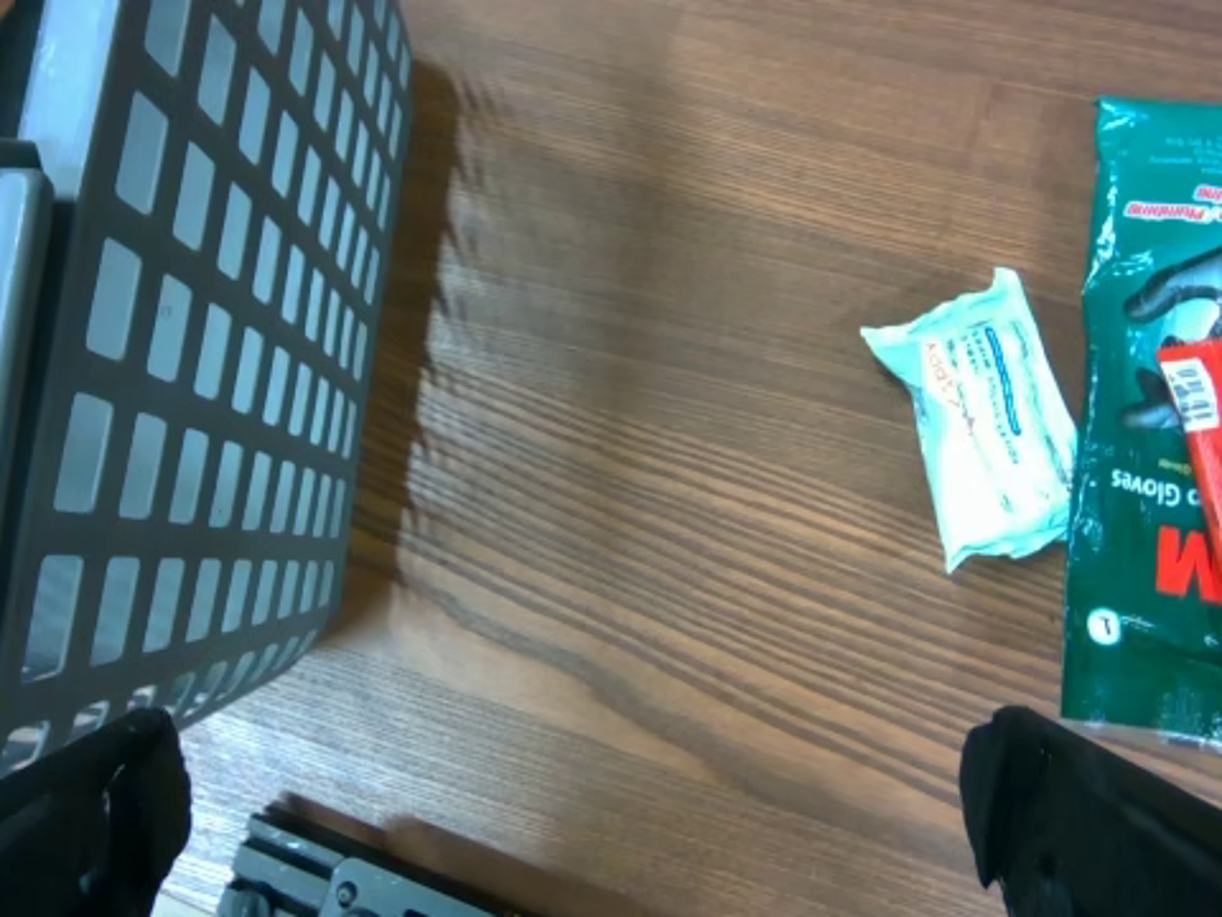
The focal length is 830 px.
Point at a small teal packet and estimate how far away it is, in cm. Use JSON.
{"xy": [968, 360], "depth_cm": 36.2}
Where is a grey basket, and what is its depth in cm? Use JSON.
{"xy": [123, 531], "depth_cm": 20.4}
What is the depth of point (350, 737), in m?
0.406
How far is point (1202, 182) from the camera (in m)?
0.371
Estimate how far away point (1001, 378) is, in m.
0.362
